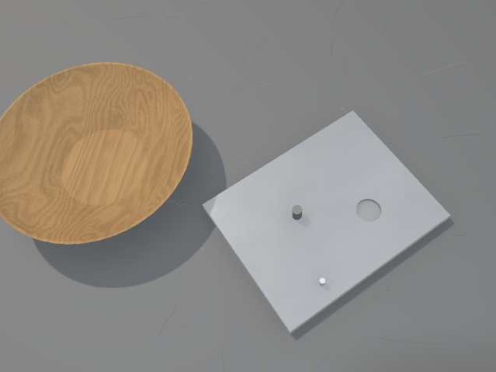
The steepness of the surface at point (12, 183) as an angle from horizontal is 40 deg.
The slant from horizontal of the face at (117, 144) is 0 deg.
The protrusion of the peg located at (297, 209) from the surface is 1.2 cm.
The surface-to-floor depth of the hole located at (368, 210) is 0.4 cm.
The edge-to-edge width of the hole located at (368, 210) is 2.0 cm.
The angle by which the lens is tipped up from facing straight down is 26 deg.
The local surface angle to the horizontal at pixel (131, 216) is 40 deg.
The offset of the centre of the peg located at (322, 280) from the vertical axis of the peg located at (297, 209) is 5.7 cm.
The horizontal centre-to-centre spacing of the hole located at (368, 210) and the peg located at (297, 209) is 5.7 cm.
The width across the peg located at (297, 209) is 0.8 cm.
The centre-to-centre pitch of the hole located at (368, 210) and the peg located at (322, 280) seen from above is 7.0 cm.
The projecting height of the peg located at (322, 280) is 0.7 cm.
